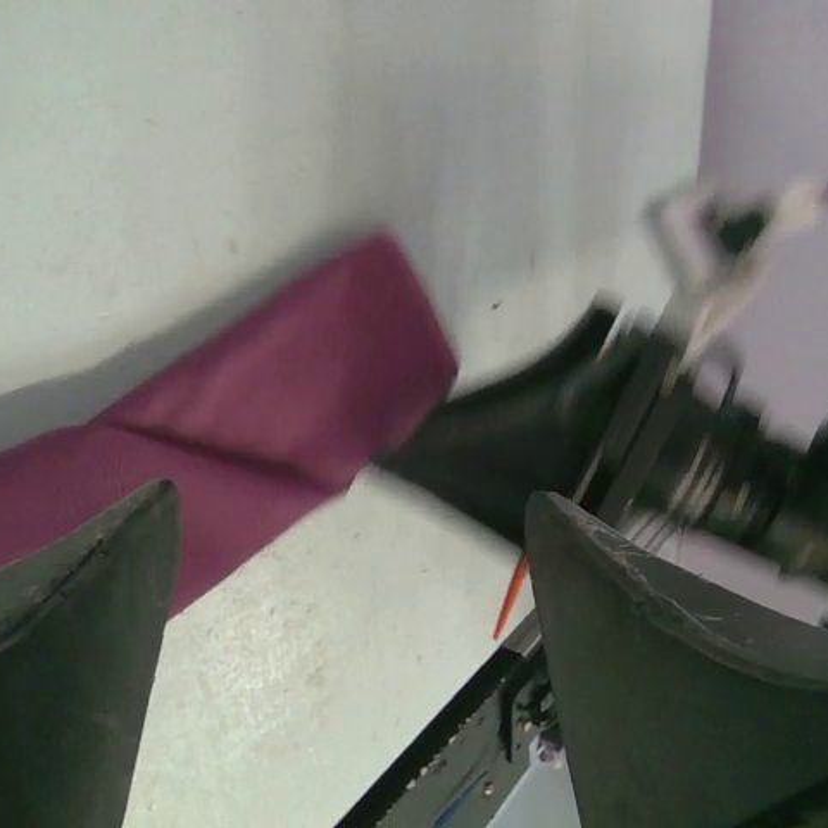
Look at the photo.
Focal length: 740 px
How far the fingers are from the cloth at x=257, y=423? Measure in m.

0.150

